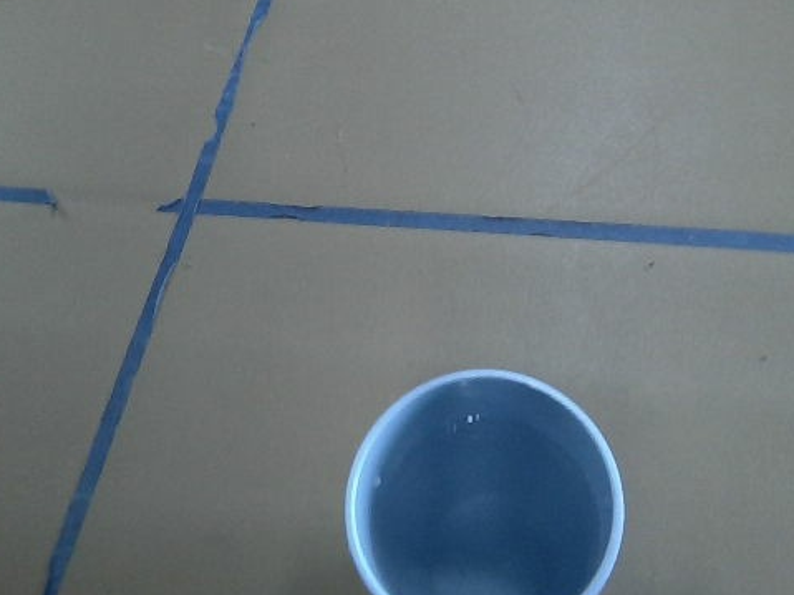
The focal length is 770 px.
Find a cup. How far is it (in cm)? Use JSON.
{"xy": [486, 498], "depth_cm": 29.9}
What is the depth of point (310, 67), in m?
0.451
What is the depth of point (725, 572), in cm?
29.5
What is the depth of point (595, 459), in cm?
22.2
